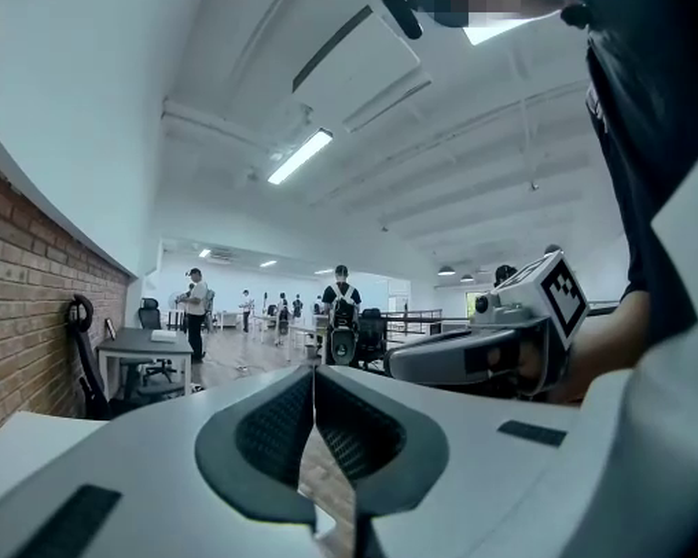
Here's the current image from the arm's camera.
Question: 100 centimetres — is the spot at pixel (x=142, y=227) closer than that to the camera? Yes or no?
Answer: no

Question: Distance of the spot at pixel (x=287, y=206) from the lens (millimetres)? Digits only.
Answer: 3769

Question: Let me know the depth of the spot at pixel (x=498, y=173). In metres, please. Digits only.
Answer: 3.360

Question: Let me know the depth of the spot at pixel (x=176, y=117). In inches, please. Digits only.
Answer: 45.6

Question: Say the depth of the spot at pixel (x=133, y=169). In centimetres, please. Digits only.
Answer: 89.2

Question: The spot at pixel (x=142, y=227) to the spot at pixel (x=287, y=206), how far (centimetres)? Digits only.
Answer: 257.4

